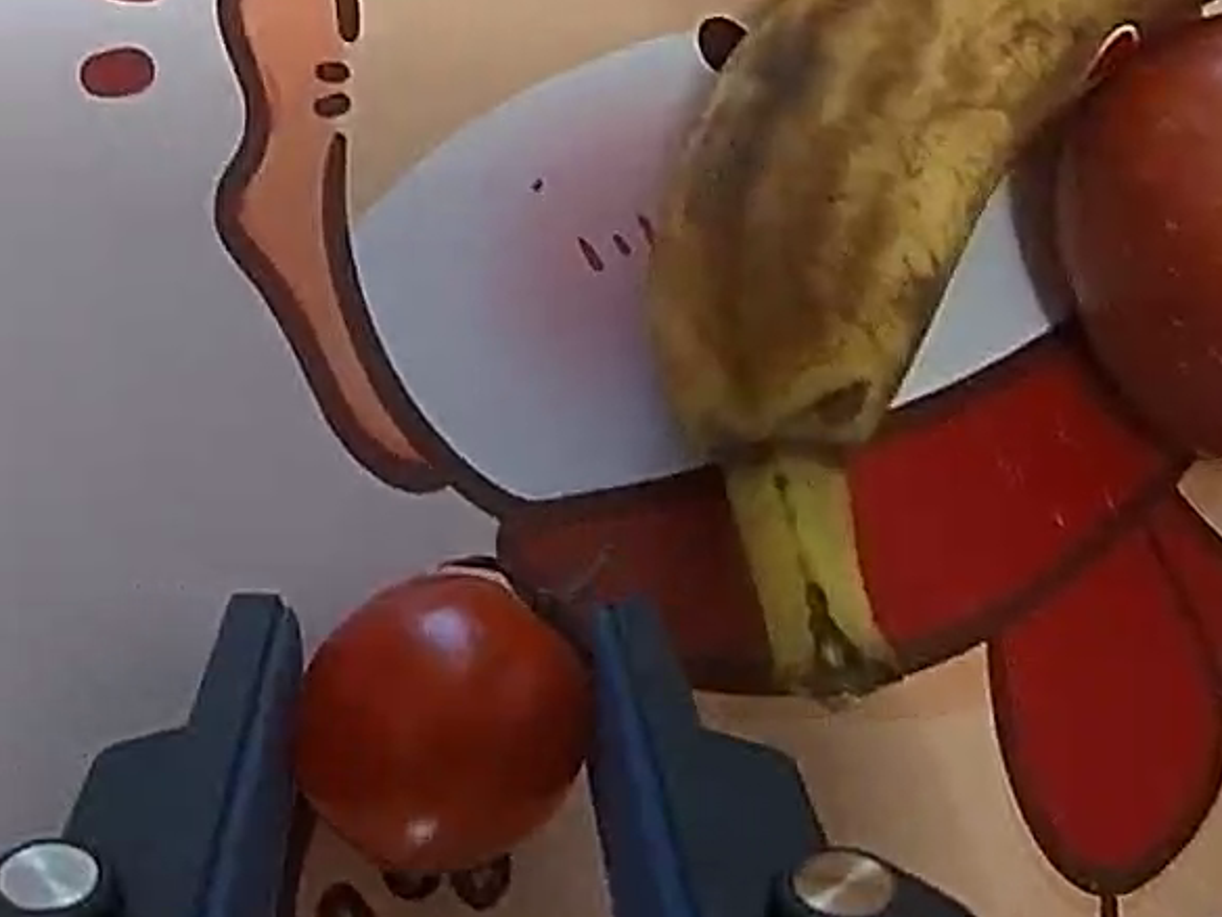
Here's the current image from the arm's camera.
For an observer opposite the camera and looking at it, does the small red tomato at (442, 721) appear to the right of the spotted banana? Return JSON.

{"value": "yes"}

To slide the spotted banana to the nearest side edge of the photo, which way should it move, right or left? Return JSON.

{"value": "right"}

